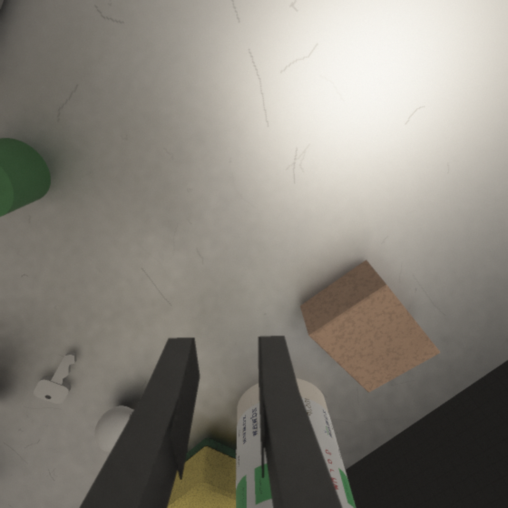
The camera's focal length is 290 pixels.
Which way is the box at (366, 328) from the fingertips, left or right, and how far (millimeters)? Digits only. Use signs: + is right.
+69

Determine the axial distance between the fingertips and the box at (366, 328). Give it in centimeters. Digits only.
3.3

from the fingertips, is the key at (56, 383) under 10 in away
yes

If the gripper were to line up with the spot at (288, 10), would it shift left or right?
right

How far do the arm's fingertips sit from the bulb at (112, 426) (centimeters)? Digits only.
13.2

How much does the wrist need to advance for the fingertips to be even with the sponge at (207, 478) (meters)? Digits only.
0.026

